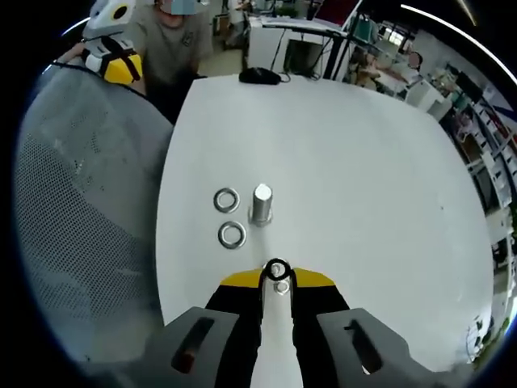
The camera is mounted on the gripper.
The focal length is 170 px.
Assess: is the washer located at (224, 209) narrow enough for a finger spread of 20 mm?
no
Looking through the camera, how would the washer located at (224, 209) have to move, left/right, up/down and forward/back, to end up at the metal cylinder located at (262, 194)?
right: 53 mm, up: 20 mm, back: 60 mm
